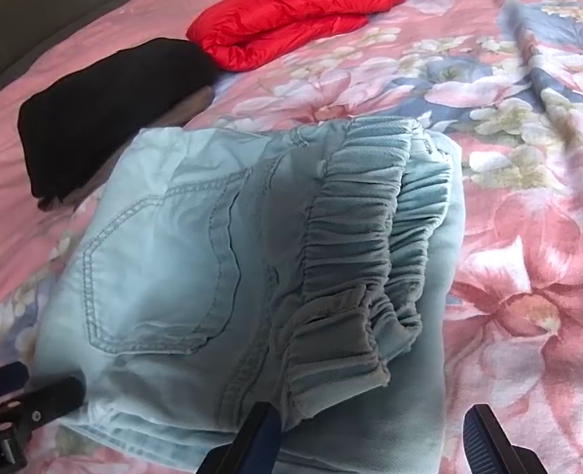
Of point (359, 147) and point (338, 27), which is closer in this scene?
point (359, 147)

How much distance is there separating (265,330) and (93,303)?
0.382 feet

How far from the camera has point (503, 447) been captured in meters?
0.074

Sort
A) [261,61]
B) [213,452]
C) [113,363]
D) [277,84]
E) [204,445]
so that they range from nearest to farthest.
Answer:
[213,452], [204,445], [113,363], [277,84], [261,61]

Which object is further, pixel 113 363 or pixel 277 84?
pixel 277 84

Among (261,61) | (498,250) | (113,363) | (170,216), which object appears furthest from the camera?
(261,61)

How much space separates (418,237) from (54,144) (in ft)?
1.370

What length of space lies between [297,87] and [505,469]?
0.341 meters

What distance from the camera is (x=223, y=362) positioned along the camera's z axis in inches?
6.00

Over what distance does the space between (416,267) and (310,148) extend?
0.241 feet

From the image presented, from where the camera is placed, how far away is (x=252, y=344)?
15.0cm

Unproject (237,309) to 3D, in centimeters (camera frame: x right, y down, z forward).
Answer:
(-2.3, 3.0, 16.7)

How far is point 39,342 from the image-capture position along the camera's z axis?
188mm

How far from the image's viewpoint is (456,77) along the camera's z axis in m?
0.265

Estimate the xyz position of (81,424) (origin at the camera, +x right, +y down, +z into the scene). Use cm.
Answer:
(-11.5, 8.8, 17.0)

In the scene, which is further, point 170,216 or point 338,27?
point 338,27

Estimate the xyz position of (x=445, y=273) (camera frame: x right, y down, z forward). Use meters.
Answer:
(0.052, 0.012, 0.128)

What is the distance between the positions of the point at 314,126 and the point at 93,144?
0.999 ft

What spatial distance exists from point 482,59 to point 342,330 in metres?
0.272

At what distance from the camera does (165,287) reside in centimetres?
20.2

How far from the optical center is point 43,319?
196 millimetres

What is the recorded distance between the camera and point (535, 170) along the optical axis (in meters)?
0.174

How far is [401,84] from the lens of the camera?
0.288m
